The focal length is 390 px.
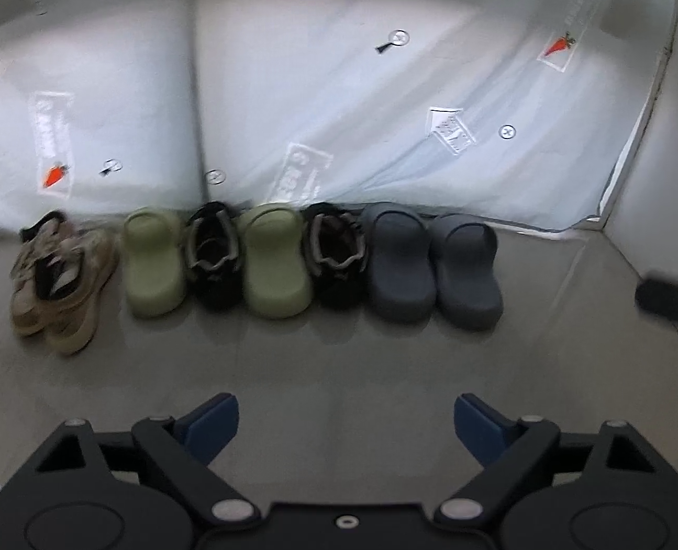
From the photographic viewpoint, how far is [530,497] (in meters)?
0.056

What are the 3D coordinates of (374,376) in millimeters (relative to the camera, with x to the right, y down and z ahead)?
(41, 117, 442)

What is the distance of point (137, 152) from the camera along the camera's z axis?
602 millimetres

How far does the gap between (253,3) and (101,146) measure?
357 millimetres

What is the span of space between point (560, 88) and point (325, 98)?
0.440m

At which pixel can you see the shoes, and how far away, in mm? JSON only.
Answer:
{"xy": [258, 263], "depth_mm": 541}

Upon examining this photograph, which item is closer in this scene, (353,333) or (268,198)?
(353,333)

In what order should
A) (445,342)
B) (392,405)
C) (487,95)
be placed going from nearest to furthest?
(392,405) < (445,342) < (487,95)

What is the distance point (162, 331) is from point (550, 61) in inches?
30.31

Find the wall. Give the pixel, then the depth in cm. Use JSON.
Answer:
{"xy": [342, 95], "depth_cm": 58.9}

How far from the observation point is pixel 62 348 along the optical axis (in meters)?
0.419

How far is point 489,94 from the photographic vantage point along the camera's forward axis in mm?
592

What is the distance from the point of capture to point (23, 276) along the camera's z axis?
0.462 metres

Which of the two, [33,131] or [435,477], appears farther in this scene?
[33,131]

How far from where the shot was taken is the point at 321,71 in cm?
56.0

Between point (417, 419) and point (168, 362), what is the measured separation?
0.301 meters

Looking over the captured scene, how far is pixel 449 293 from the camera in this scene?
52.7cm

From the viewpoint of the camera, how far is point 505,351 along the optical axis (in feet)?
1.577

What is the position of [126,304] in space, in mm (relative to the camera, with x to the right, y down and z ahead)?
(-310, 39, 508)
